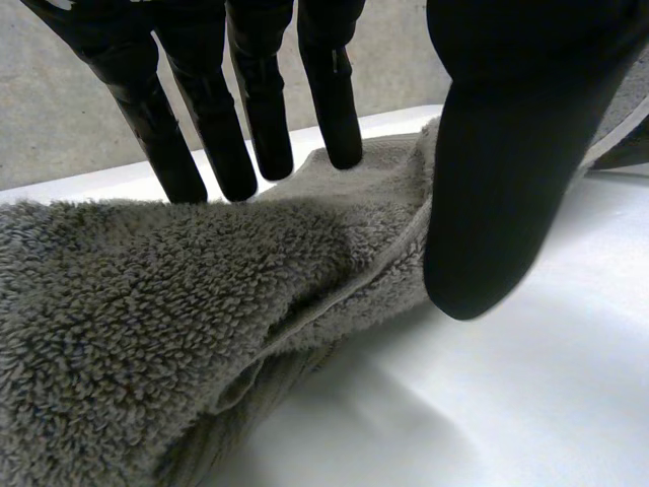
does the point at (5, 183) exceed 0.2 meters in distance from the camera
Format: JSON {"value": true}
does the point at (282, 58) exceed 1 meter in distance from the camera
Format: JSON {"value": false}
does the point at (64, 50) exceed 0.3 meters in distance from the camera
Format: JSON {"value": true}
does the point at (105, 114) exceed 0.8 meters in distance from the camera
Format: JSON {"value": false}
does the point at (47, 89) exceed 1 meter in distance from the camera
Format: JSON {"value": false}
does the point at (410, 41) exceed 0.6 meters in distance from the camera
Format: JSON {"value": true}
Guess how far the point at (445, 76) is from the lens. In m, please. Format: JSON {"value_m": 0.983}
